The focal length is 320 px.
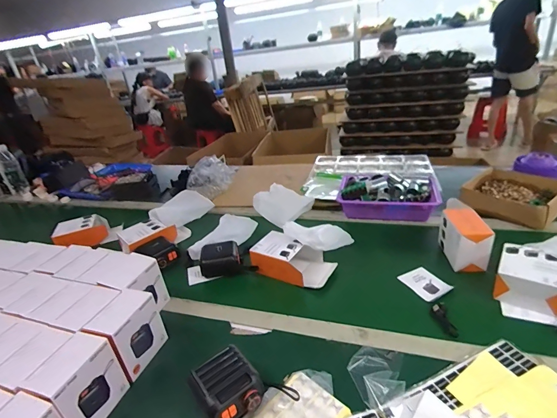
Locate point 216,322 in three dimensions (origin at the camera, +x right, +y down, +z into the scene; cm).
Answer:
(-12.5, 23.0, 65.1)

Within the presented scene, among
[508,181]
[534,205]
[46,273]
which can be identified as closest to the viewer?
[46,273]

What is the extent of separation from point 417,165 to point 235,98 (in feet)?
6.168

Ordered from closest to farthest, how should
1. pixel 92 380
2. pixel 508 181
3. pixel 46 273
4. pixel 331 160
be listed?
pixel 92 380 < pixel 46 273 < pixel 508 181 < pixel 331 160

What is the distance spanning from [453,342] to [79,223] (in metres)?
1.046

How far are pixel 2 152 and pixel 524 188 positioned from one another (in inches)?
76.33

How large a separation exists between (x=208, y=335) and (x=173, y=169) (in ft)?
3.591

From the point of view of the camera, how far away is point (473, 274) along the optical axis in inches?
27.20

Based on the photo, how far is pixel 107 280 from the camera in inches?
24.26

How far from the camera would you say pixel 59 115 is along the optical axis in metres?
1.908

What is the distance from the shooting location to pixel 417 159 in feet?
4.278

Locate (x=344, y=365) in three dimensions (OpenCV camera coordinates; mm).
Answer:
(107, 255, 521)

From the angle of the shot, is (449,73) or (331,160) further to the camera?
(449,73)

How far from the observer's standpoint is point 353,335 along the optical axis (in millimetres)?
572

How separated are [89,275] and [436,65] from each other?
2507 mm

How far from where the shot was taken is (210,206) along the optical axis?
1.075 m

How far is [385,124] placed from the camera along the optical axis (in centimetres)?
253.2

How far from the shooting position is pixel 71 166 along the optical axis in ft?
4.379

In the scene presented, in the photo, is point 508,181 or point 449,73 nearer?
point 508,181

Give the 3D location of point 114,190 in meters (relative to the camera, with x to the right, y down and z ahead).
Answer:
(-0.660, -0.074, 1.289)

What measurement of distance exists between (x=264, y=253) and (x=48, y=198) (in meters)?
1.145

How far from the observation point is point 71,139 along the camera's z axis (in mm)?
1954
